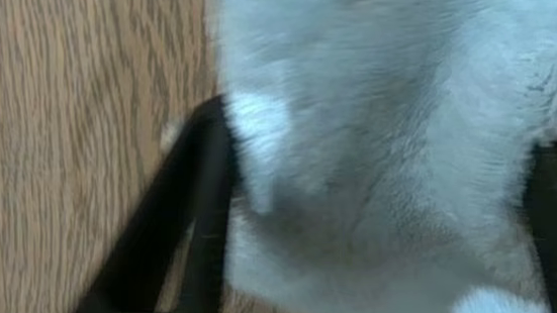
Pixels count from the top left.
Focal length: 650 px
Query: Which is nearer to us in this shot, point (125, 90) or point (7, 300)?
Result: Of point (125, 90) and point (7, 300), the camera is closer to point (125, 90).
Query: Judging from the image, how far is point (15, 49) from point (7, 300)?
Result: Between point (15, 49) and point (7, 300), the distance is 13.7 cm.
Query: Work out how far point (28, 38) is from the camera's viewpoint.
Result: From the lens, point (28, 38) is about 27.0 cm away.
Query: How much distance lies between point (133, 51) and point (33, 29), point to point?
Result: Measured point to point, point (133, 51) and point (33, 29) are 4.3 cm apart.
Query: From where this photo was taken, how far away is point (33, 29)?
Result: Looking through the camera, point (33, 29) is about 26.7 cm away.
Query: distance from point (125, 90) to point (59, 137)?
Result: Between point (125, 90) and point (59, 137), the distance is 4.1 cm.
